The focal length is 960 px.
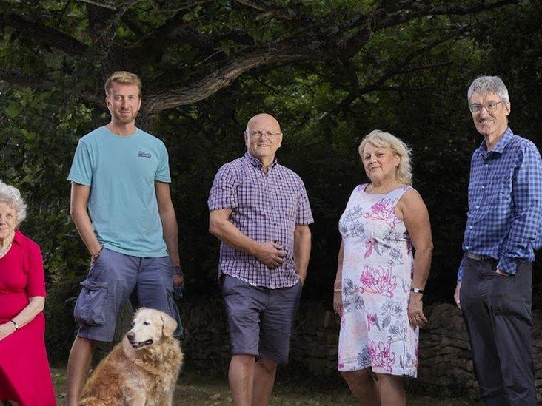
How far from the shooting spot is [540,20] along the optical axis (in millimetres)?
9603

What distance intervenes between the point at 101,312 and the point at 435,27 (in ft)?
27.0

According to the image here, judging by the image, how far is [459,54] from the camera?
14.4 meters

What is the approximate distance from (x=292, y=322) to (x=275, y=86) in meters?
8.55

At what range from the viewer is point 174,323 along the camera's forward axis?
580 cm

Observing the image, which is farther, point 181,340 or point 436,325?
point 181,340

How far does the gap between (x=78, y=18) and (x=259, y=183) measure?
7.17m

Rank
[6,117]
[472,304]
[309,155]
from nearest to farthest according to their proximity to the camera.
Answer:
[472,304]
[6,117]
[309,155]

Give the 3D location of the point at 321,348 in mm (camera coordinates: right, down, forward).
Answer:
(673, 1938, 12813)

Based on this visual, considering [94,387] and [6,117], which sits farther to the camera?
[6,117]

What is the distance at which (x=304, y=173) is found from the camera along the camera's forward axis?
13.2 m

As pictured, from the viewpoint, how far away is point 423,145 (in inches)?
520

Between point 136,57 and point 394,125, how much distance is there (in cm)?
418

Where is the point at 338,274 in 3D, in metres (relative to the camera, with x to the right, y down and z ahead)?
(0.43, 0.46, 6.23)

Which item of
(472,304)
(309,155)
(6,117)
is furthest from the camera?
(309,155)

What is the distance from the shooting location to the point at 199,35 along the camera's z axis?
37.9 ft

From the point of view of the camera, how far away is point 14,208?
5767mm

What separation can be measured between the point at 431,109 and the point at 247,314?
329 inches

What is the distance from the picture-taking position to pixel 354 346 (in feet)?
19.2

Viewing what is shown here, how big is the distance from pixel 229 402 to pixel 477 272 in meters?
5.34

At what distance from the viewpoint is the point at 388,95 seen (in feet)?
47.2

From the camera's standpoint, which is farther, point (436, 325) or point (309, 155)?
point (309, 155)

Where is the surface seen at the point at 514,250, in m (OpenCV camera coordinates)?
(1.28, 0.25, 5.09)
